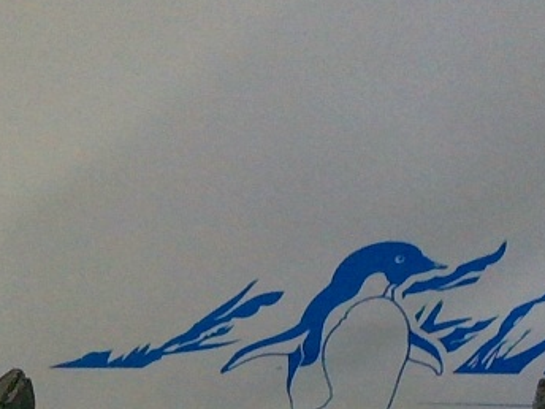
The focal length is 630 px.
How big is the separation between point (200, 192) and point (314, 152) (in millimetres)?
48

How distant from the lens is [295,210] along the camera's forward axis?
262 mm

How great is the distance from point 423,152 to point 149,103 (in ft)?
0.354

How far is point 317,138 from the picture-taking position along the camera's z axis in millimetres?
250

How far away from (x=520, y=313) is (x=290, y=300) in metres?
0.104

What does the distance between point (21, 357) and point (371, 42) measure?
0.212 meters

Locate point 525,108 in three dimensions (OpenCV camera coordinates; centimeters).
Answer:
(9.5, -3.5, 24.9)

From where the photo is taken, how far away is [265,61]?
9.36 inches

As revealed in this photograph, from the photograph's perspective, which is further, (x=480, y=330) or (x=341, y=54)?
(x=480, y=330)

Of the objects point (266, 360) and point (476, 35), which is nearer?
point (476, 35)

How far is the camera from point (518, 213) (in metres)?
0.267

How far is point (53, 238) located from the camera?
0.871 feet

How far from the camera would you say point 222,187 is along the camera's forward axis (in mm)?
257

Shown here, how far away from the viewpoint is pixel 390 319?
11.35 inches

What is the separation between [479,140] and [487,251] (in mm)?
51

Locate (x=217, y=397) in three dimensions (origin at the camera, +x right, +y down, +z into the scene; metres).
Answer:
(-0.027, 0.095, 0.306)

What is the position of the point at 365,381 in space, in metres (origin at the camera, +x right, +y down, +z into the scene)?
(0.045, 0.086, 0.305)

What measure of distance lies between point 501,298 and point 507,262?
0.019 m

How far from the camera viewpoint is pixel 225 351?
29.3 centimetres

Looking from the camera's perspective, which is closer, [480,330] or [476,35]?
[476,35]

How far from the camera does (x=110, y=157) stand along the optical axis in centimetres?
25.1
